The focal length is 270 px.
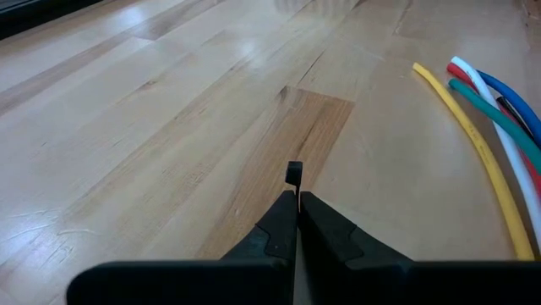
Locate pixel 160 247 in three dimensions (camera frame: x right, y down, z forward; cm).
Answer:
(-4.6, 3.8, 11.2)

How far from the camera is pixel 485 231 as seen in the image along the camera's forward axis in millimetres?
108

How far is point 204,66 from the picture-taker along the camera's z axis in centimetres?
21.2

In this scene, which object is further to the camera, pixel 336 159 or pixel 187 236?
pixel 336 159

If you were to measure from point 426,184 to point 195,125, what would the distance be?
127 mm

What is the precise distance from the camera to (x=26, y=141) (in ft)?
0.537

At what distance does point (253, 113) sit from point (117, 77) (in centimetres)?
11.9

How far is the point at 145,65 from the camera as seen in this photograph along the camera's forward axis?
0.718 ft

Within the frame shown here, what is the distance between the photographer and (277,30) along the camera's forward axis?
0.814 feet

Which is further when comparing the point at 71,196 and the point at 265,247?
the point at 71,196

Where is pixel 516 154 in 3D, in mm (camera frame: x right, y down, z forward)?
(109, 0, 121)

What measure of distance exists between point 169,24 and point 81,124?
0.153m

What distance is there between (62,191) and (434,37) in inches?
10.91

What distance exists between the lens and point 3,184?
141mm

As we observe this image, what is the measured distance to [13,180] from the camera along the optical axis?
142mm

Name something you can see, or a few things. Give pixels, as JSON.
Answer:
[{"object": "cables", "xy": [499, 128]}]

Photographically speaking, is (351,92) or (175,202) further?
(351,92)

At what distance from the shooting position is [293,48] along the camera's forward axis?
0.223 metres
